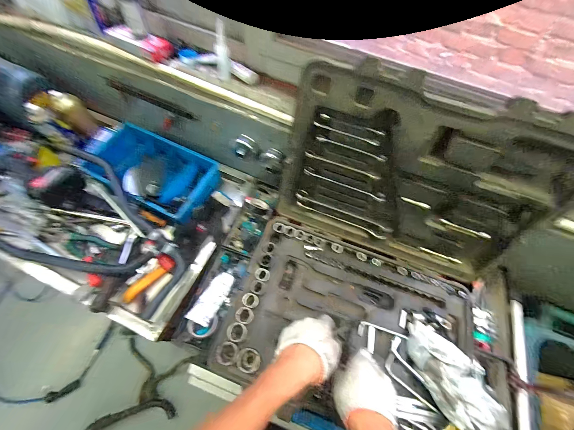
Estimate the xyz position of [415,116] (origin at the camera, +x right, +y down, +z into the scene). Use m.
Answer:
(0.206, -0.158, 0.394)

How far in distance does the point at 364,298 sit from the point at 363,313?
0.033 meters

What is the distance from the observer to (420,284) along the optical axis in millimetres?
574

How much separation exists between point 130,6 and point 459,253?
35.86 inches

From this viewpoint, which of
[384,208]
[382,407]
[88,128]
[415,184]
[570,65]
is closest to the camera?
[382,407]

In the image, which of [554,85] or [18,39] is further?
[554,85]

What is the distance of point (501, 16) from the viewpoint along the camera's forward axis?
3.343ft

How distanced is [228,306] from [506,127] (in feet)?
1.917

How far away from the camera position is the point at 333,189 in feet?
1.808

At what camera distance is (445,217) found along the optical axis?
0.501 m

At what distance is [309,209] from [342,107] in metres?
0.246

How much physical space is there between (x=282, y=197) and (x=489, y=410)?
57.8cm

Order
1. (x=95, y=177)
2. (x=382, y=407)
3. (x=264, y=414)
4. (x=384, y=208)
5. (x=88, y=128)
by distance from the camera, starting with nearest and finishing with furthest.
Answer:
(x=264, y=414) → (x=382, y=407) → (x=384, y=208) → (x=95, y=177) → (x=88, y=128)

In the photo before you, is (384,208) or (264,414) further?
(384,208)

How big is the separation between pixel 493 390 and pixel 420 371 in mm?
162

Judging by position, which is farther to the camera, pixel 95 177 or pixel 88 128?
pixel 88 128

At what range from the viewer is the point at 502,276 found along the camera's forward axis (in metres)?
0.578

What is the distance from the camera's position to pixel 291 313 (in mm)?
540

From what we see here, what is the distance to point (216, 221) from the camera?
68.4 cm

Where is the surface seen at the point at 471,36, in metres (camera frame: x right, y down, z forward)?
(0.822, -0.796, 1.092)

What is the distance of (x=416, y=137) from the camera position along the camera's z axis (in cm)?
41.3

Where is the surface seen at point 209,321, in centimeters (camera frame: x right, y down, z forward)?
(-15.9, 21.8, 50.0)

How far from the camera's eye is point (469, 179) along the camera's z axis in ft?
1.440
